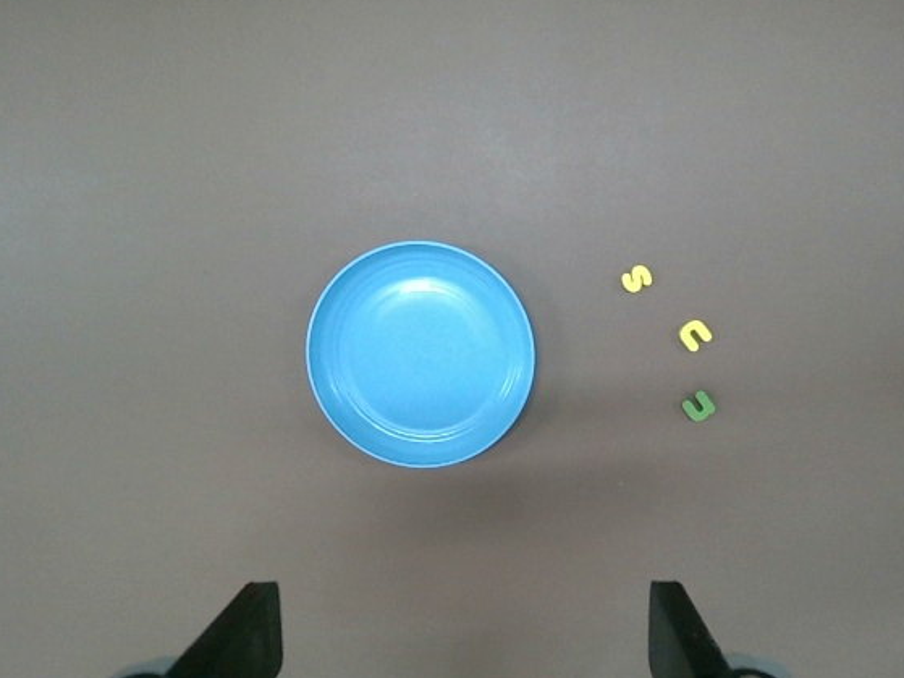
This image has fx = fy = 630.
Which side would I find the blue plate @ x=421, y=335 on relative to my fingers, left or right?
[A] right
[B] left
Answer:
B
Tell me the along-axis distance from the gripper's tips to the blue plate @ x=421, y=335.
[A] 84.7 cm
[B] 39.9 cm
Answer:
B
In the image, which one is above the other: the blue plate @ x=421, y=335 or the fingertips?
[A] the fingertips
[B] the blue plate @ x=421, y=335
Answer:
B
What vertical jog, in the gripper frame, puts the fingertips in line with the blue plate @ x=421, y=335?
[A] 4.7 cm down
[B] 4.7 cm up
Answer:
B
